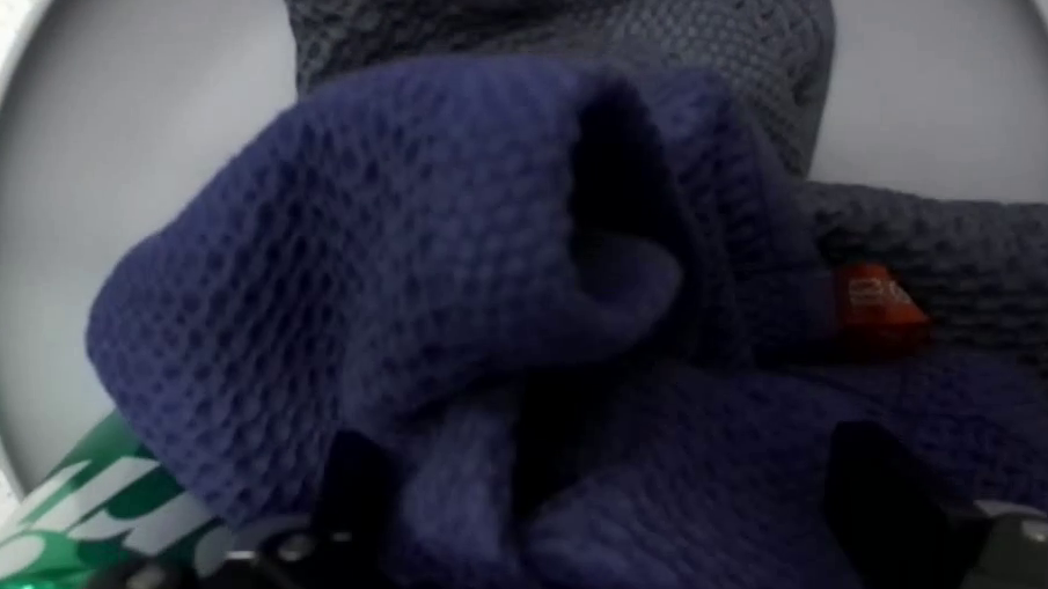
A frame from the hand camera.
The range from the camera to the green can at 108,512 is 14.7 cm.
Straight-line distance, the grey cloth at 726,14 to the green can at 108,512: 15.1 cm.
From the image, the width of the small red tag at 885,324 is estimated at 1.7 cm.
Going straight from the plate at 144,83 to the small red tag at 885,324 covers 16.3 cm.
